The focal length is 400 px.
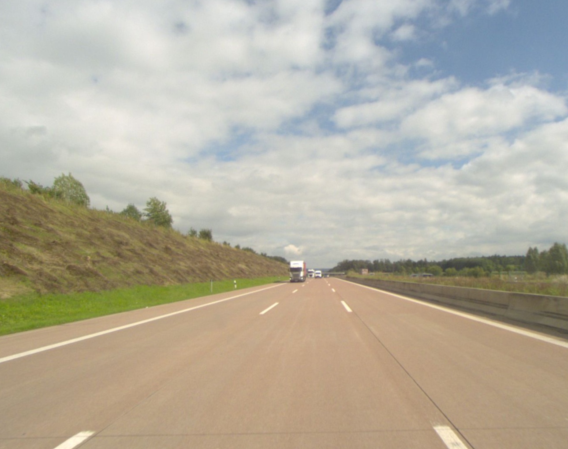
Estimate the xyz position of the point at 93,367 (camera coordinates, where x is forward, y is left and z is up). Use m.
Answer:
(7.68, 3.59, -2.75)

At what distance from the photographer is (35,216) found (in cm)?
3348

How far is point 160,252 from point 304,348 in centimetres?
4387

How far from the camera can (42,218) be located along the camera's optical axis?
34293 mm

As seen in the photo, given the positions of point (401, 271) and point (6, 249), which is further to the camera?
point (401, 271)

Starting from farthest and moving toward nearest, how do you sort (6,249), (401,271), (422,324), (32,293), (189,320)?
(401,271), (6,249), (32,293), (189,320), (422,324)

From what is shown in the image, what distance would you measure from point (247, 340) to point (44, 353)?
15.4ft

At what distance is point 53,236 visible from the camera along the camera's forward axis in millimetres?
31419

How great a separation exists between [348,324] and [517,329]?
478 cm

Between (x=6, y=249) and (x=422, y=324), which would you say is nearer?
(x=422, y=324)

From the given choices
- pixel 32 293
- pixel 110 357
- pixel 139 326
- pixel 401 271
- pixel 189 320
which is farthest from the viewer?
pixel 401 271

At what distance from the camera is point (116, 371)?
7.25 m

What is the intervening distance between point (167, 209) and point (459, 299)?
2814 inches

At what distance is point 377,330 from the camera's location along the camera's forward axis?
1083 cm

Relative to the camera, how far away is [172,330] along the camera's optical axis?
41.0 ft

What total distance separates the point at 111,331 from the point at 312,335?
6.63m

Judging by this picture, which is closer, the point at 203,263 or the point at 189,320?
the point at 189,320

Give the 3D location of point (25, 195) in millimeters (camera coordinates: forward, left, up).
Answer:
(38106, 22544, 2274)

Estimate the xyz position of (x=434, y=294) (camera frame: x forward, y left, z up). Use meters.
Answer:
(20.18, -7.94, -3.68)

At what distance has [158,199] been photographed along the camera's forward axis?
81965 mm

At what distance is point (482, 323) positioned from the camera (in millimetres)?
11463

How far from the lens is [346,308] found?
59.6ft

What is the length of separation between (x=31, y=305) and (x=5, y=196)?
18.3 metres
